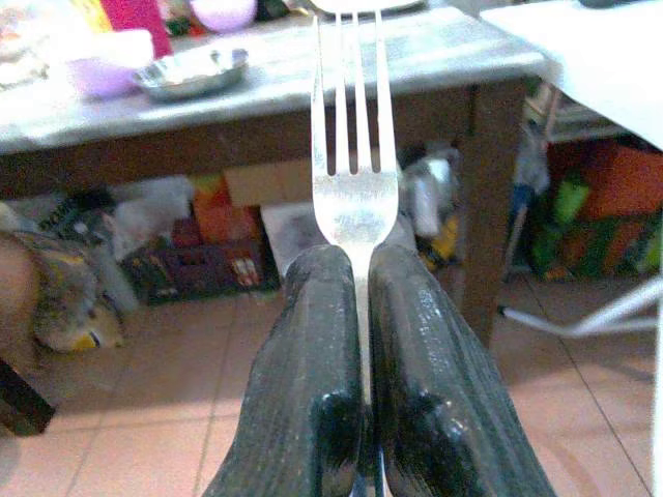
So which is further, the fork seen at (355, 199) or the spot at (218, 409)?
The spot at (218, 409) lies farther out.

Quick check: how far is the spot at (593, 139) from the spot at (175, 105)? A rough figure will do.
I get 34 inches.

From the fork seen at (355, 199), how far is the spot at (611, 362)? A rough figure will do.
Straight line: 40 inches.

Is the gap between the camera and the spot at (617, 238) smaller than 30 inches? True or false?
false

Is the spot at (593, 139) nearer than 17 inches to the camera or not? True or false?
false

Would the spot at (175, 105) be farther from the viewpoint than the spot at (353, 344)? True or false?
true

Which one's nearer, the spot at (611, 362) or the spot at (5, 139)?
the spot at (5, 139)

